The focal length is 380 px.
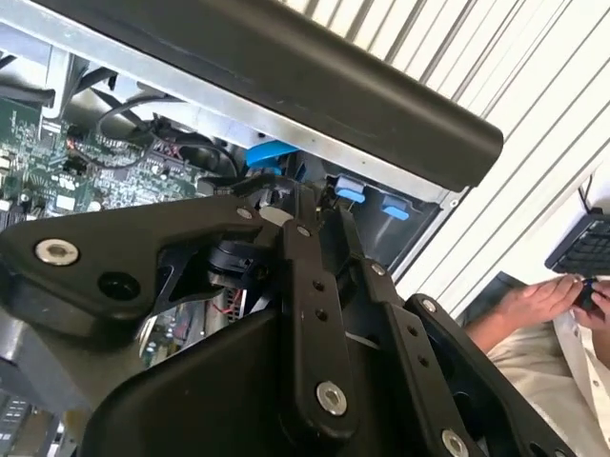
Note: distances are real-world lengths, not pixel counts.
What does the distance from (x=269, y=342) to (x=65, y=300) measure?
1.51 inches

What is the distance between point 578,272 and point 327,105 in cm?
72.5

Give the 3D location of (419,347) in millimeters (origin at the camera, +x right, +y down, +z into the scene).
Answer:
(26, 27, 86)

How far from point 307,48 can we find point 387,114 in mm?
47

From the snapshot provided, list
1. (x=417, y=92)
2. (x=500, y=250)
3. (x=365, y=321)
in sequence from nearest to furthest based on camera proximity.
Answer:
(x=365, y=321) → (x=417, y=92) → (x=500, y=250)

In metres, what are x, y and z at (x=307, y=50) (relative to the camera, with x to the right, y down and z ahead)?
(0.001, -0.072, 0.152)

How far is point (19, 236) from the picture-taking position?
6.6 centimetres

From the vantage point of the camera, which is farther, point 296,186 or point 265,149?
point 265,149

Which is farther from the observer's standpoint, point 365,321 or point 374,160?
point 374,160

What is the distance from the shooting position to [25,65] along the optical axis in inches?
10.93

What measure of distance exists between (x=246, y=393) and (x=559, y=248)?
0.75 meters

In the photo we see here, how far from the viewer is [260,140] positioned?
24.5cm

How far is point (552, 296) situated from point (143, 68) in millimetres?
800

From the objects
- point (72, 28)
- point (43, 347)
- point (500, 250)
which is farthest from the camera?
point (500, 250)

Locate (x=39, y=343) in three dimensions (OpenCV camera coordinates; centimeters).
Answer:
(-4.4, 1.9, 6.1)

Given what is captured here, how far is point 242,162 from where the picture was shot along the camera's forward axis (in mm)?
345

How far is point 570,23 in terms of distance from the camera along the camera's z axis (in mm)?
339

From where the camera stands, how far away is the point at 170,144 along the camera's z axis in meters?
0.31

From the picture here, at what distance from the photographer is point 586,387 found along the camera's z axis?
2.320 ft

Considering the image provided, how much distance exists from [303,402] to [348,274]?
0.06 metres

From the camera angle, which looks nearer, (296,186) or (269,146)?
(296,186)

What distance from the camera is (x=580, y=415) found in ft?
2.26

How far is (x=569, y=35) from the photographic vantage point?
34.5cm
